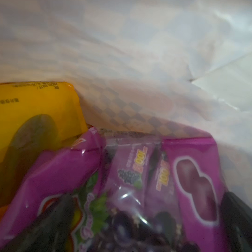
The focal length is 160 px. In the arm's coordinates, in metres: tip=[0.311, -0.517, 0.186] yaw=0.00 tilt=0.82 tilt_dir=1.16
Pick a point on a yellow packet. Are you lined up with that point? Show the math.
Yellow packet: pixel (0, 116)
Going straight down, the gripper lands at: (145, 202)
Gap right in the picture ~ -0.088 m
Gap up in the picture ~ 0.049 m
Picture right, in the arm's axes = (cos(yaw), sin(yaw)) = (cos(0.00), sin(0.00)) = (1.000, 0.000)
Picture up, in the arm's axes = (-sin(yaw), cos(yaw)) = (0.000, 1.000)
Move = gap right * picture right + gap up * picture up = -0.088 * (1.000, 0.000) + 0.049 * (0.000, 1.000) = (-0.088, 0.049) m
Target = tip + move = (0.311, -0.517) + (-0.088, 0.049) = (0.223, -0.468) m
Length of the move = sqrt((-0.088)**2 + 0.049**2) = 0.101 m
Lined up (within 0.02 m)? 0.101 >= 0.02, so no
